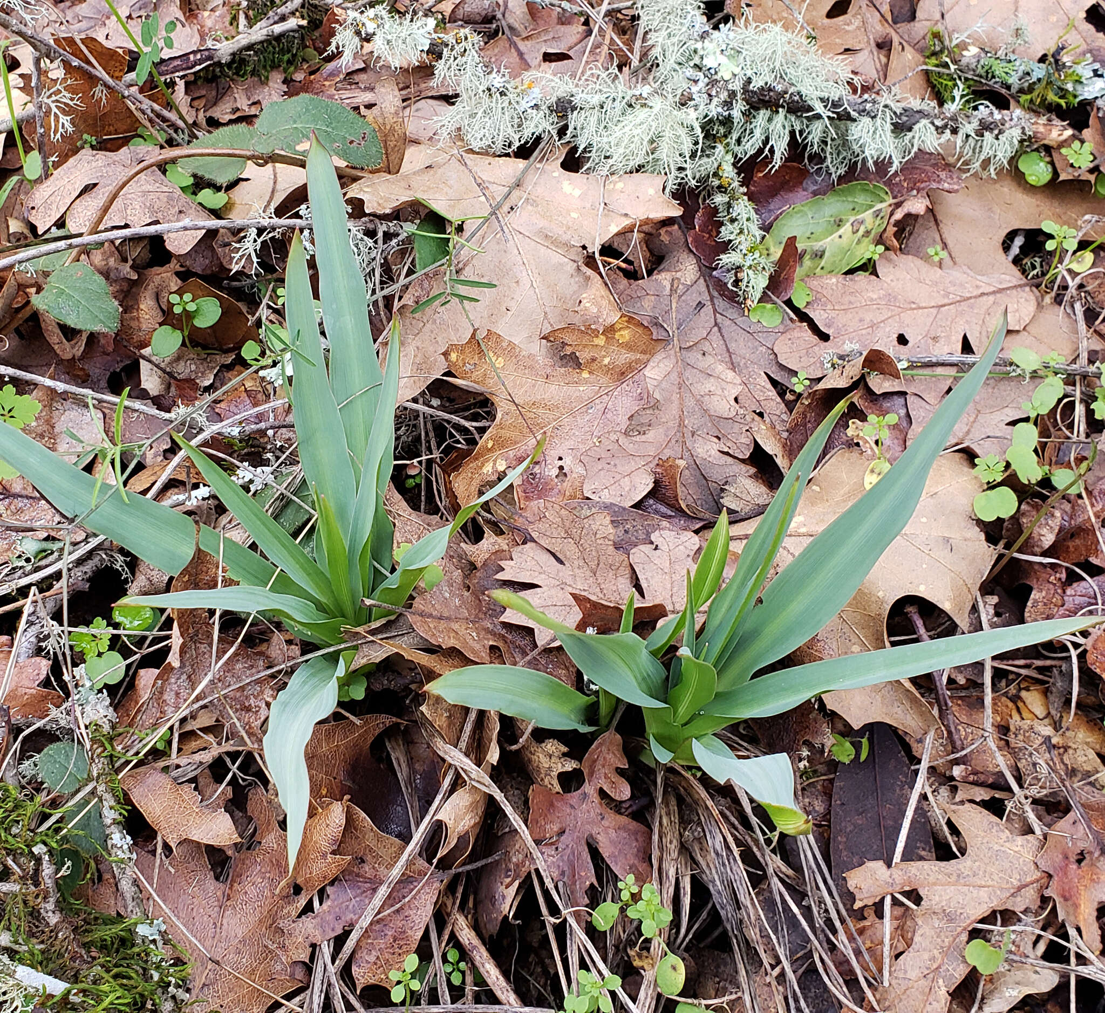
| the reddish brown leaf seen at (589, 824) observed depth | 13.0 inches |
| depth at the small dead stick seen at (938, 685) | 14.3 inches |
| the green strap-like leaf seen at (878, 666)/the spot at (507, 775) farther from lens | the spot at (507, 775) |
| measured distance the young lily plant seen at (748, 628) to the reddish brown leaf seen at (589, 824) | 3.5 inches |
